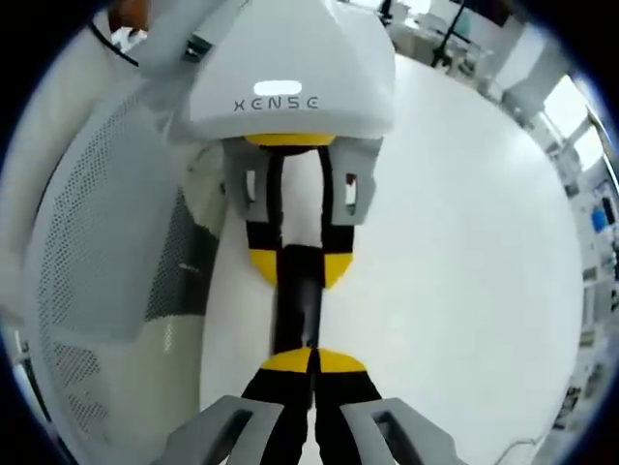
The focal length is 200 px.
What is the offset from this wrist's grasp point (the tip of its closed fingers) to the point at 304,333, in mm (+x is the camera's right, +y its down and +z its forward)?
(-17, 17, 35)

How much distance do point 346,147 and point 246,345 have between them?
0.588 ft

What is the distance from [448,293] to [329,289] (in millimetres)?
138

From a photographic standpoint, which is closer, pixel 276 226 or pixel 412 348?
pixel 276 226

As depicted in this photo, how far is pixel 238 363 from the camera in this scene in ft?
0.54

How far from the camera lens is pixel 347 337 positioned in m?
0.17

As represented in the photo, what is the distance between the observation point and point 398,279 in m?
0.19

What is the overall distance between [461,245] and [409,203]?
0.09 m

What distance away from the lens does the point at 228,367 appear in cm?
16.1

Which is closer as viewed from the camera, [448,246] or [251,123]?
[251,123]

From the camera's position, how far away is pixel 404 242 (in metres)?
0.20

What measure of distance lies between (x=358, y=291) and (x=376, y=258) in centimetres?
3.8

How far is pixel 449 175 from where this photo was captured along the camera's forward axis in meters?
0.23

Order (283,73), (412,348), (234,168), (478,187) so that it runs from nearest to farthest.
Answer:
(283,73) → (234,168) → (412,348) → (478,187)

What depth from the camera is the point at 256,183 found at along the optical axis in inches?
4.84

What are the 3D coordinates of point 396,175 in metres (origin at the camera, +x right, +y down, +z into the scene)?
(0.103, -0.088, 0.222)

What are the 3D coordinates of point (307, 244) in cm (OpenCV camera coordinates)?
(-0.4, -0.3, 19.6)

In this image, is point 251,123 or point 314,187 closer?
point 251,123

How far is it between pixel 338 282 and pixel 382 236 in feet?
0.21

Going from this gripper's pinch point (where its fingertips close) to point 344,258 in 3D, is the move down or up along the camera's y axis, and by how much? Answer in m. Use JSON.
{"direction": "up", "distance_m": 0.048}

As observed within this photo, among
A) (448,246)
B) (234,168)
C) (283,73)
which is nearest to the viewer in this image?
(283,73)

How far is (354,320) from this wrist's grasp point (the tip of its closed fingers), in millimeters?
61

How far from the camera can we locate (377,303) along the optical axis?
18.4cm

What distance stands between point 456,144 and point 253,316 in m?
0.39

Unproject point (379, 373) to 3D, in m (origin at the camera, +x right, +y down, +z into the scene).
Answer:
(0.068, 0.123, 0.166)

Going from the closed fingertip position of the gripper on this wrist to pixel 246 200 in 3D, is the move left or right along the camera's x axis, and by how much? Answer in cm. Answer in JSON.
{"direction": "left", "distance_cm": 5.5}

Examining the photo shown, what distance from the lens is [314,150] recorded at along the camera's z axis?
0.739ft
